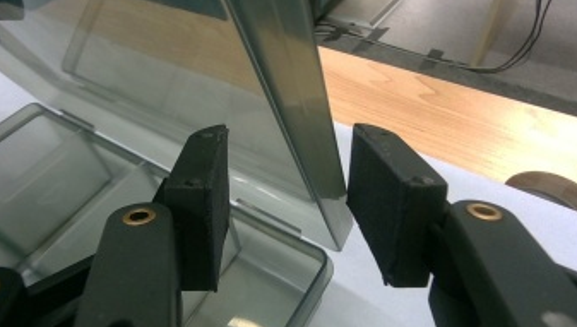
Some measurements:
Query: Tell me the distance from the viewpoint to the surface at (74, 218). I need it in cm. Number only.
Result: 20.2
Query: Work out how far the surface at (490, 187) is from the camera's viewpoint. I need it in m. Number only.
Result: 0.203
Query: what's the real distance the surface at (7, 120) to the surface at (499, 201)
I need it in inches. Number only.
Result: 10.7
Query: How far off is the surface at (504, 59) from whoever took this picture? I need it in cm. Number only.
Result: 138.1
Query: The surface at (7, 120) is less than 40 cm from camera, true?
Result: yep
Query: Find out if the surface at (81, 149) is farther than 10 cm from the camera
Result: yep
